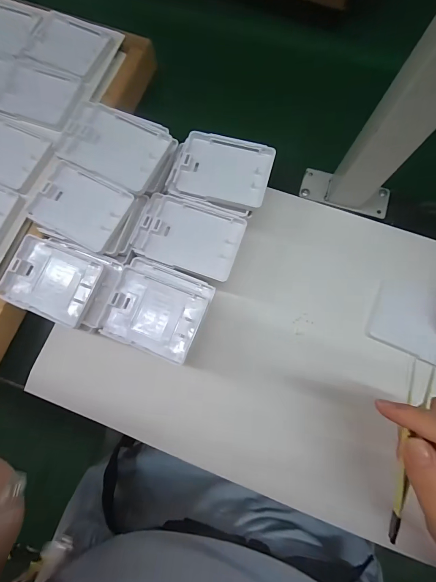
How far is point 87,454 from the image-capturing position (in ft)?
1.43

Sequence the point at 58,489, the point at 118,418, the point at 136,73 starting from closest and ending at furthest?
1. the point at 118,418
2. the point at 136,73
3. the point at 58,489

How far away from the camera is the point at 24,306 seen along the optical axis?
272mm

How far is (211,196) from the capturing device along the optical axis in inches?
11.25

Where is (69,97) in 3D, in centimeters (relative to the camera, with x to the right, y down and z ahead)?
(-16.1, -21.0, 31.6)

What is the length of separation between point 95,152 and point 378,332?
336 mm

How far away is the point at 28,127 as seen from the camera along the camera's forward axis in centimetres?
31.3

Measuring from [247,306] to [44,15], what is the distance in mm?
427

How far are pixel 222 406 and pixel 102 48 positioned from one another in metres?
0.43

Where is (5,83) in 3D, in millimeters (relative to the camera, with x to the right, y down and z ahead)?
(-243, -236, 331)

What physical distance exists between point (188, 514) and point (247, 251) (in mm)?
265

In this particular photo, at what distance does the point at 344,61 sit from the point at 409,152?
0.889 ft

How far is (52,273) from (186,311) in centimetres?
13.9

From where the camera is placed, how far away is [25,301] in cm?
28.0

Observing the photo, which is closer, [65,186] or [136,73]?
[65,186]

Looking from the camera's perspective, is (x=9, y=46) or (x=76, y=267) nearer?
(x=76, y=267)

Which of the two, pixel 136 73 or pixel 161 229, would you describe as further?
pixel 136 73

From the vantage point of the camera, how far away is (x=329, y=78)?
0.43 meters

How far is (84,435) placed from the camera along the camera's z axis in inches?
17.19

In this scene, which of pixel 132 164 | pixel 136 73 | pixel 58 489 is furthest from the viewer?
pixel 58 489

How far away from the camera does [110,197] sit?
28.6 cm

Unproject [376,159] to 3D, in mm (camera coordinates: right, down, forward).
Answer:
(144, -120, 275)

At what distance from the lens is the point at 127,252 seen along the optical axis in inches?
11.66
